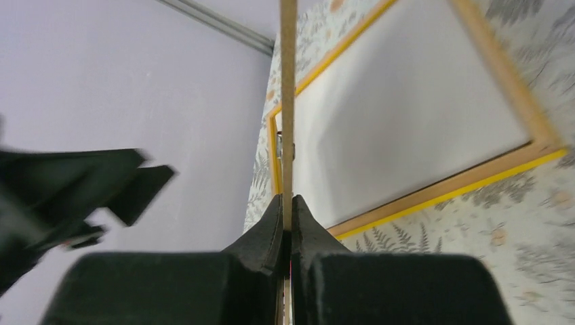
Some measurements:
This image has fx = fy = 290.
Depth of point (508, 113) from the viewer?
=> around 30.4 cm
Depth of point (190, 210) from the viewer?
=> around 69.2 cm
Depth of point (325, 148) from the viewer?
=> around 52.8 cm
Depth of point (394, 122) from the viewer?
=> around 41.7 cm
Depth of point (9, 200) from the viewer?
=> around 18.8 cm
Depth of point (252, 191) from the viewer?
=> around 71.0 cm
